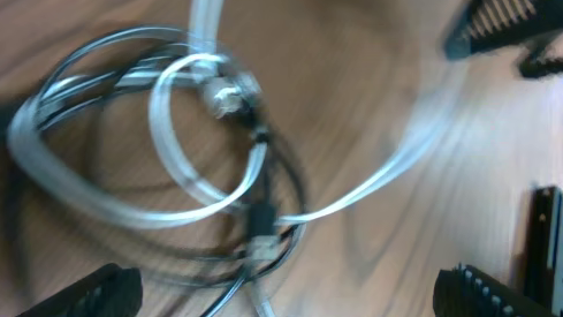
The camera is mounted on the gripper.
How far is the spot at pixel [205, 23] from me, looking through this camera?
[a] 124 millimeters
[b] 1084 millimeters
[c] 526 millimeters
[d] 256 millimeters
d
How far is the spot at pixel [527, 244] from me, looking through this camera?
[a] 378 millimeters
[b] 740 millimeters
a
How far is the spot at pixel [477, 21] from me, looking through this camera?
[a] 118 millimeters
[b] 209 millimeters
b
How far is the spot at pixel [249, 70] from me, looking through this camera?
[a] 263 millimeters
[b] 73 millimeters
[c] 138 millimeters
a
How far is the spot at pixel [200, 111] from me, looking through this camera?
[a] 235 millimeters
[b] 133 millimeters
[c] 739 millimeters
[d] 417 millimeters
a
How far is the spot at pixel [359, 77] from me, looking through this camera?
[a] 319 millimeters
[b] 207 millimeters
a
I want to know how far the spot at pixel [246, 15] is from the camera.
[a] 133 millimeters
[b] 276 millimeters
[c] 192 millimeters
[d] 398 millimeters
b
